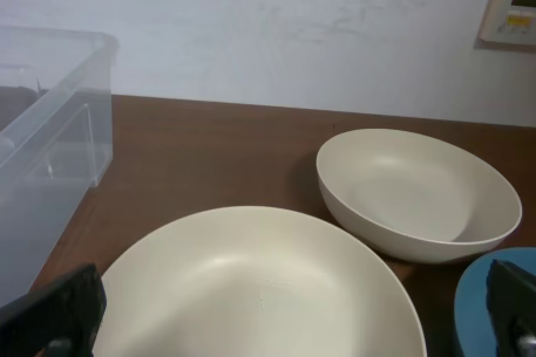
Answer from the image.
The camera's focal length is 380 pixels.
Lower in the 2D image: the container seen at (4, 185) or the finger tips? the finger tips
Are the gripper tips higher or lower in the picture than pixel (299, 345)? higher
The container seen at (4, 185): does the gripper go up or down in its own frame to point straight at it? down
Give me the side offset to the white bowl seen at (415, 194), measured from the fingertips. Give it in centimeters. 14.8 centimeters to the right
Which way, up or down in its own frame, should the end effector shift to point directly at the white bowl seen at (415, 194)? down
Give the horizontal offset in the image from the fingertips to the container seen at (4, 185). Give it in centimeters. 17.9 centimeters to the left
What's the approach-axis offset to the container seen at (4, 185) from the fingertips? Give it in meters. 0.132 meters
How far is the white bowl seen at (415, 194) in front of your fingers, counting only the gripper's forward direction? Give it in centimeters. 30.7 centimeters
